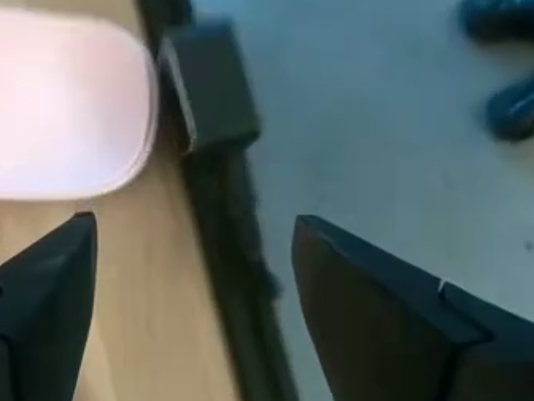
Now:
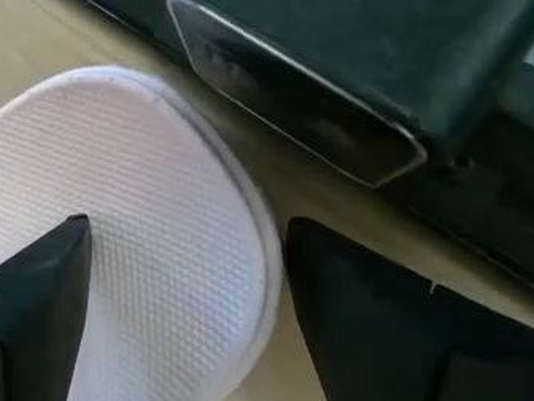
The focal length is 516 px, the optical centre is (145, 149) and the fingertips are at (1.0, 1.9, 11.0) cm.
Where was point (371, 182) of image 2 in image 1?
[180, 152]
